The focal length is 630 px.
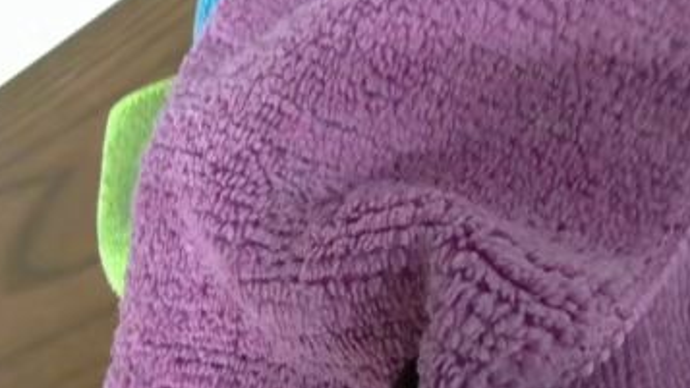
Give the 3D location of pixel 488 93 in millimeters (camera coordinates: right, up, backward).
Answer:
(24, 17, -103)

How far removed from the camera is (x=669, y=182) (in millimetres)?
90

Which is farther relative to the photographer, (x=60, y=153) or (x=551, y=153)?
(x=60, y=153)

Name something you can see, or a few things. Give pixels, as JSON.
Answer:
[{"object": "purple cloth", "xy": [470, 219]}]

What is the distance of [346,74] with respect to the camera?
0.110m

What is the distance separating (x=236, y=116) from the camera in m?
0.117

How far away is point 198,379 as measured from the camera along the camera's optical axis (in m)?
0.123

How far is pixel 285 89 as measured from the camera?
0.372 ft

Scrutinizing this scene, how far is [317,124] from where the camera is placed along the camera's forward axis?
112 mm

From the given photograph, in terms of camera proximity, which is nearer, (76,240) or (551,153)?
(551,153)

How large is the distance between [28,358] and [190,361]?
0.630 feet

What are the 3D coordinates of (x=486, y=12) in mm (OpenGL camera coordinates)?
(24, 30, -101)

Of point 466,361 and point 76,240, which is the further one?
point 76,240

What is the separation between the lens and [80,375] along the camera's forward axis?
268 millimetres

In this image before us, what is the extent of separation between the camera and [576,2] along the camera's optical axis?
3.76 inches

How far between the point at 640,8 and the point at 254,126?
0.068 meters
